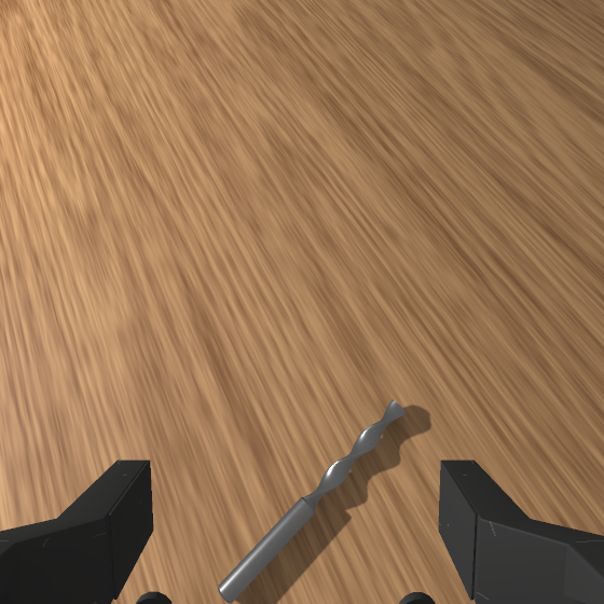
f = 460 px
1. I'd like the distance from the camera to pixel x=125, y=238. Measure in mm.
217 millimeters
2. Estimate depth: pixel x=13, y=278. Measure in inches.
8.3 inches
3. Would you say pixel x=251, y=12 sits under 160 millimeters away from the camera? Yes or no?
No
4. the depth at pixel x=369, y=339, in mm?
183 millimeters
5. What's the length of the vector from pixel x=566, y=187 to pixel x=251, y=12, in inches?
8.6 inches
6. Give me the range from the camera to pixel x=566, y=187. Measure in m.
0.210 meters
